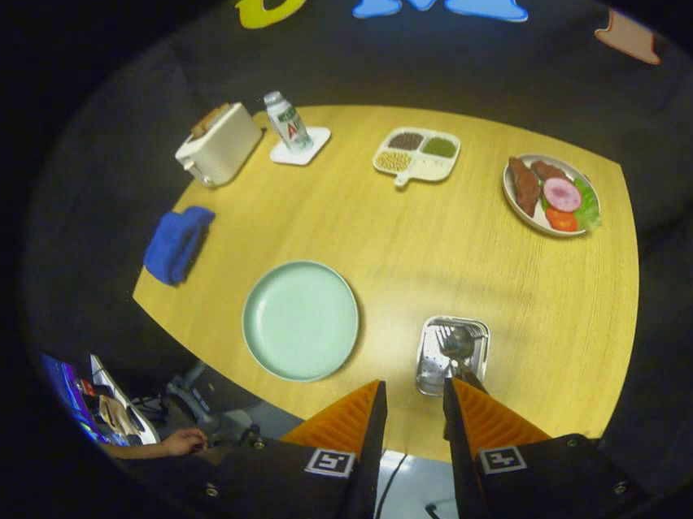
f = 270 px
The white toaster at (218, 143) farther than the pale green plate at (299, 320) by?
132 millimeters
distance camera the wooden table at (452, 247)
403 millimeters
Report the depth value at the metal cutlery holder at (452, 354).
316 millimeters
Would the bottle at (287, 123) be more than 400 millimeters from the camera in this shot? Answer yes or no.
Yes
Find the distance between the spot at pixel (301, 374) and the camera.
379 millimeters
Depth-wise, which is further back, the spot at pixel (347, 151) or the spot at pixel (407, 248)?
The spot at pixel (347, 151)
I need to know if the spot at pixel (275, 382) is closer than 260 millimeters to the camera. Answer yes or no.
No
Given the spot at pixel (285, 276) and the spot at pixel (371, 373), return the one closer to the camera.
The spot at pixel (371, 373)
